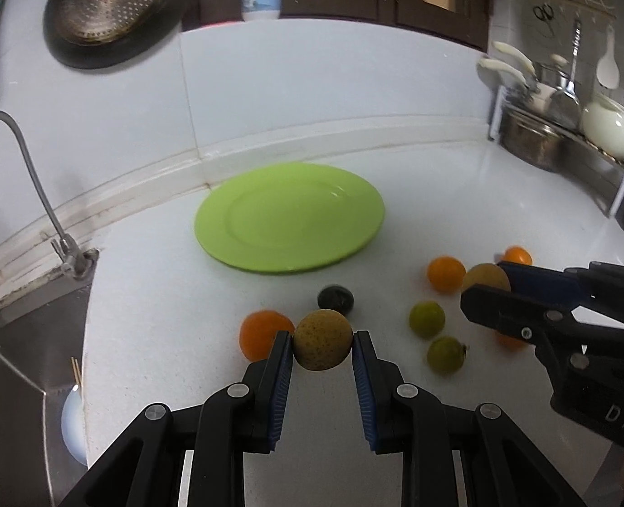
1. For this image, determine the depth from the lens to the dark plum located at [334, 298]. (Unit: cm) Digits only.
21
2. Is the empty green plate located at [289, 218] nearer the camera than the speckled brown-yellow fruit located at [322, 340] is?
No.
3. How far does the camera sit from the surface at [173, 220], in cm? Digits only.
34
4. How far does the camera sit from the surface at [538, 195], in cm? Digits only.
39
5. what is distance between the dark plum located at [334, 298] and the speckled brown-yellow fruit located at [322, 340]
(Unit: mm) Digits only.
100
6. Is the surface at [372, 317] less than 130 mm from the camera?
No.
